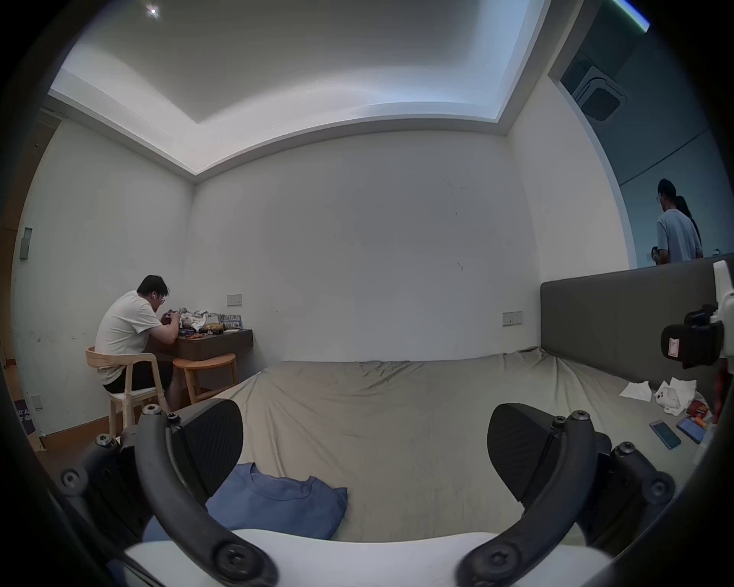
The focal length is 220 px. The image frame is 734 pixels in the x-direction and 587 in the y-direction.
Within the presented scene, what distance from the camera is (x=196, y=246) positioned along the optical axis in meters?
1.728

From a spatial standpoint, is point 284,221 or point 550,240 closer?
point 550,240

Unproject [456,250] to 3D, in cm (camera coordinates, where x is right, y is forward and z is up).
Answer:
(62.0, 142.2, 30.8)

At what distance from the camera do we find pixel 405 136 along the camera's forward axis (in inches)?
58.62

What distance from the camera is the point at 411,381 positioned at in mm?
1084

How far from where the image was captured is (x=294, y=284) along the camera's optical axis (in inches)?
61.72

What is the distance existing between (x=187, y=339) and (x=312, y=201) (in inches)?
52.46

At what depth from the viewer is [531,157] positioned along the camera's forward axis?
1.132 m

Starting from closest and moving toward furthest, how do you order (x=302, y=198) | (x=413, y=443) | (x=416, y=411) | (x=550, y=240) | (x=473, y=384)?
(x=413, y=443) → (x=416, y=411) → (x=473, y=384) → (x=550, y=240) → (x=302, y=198)

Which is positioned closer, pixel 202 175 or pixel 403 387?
pixel 403 387

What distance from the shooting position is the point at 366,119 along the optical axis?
139.6 cm

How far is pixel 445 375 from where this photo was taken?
3.634 feet

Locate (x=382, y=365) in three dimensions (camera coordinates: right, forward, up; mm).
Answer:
(96, 1386, -469)

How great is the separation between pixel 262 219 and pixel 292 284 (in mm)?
648

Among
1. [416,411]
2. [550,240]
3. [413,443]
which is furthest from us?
[550,240]

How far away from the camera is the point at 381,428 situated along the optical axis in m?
0.653

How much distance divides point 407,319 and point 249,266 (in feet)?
4.341

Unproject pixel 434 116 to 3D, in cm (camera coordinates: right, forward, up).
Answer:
(54.5, 132.0, 144.3)

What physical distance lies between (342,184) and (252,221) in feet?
2.711

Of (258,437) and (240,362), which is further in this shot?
(240,362)

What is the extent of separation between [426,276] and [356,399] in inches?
36.29

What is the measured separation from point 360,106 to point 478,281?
1.766 metres

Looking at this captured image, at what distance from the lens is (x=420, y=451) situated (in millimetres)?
508
